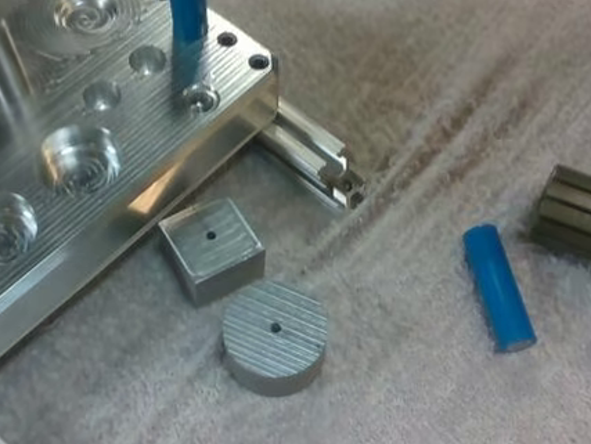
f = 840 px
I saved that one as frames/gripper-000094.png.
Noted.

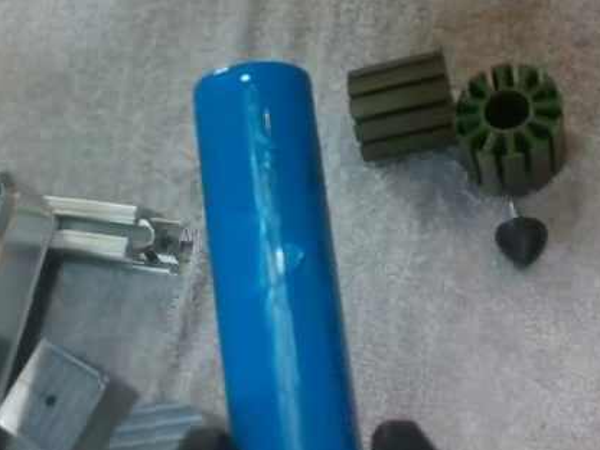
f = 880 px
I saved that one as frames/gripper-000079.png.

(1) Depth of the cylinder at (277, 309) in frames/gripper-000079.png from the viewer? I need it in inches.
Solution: 4.0 inches.
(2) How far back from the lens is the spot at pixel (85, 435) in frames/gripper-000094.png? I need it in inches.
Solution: 15.3 inches.
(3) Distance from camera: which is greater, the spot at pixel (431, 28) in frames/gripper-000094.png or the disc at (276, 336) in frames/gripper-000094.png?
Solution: The spot at pixel (431, 28) in frames/gripper-000094.png.
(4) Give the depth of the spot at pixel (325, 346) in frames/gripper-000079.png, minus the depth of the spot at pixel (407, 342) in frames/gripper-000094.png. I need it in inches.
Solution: -12.4 inches.
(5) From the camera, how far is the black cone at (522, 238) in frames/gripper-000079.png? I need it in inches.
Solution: 13.5 inches.
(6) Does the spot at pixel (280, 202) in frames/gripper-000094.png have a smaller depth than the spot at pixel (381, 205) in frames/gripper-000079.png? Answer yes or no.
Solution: No.
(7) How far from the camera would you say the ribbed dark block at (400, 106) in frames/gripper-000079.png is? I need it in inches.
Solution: 14.2 inches.
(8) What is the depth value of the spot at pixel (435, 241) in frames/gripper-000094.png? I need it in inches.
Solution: 17.6 inches.
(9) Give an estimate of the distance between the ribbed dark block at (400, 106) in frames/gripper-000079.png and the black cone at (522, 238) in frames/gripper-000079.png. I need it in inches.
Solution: 2.8 inches.
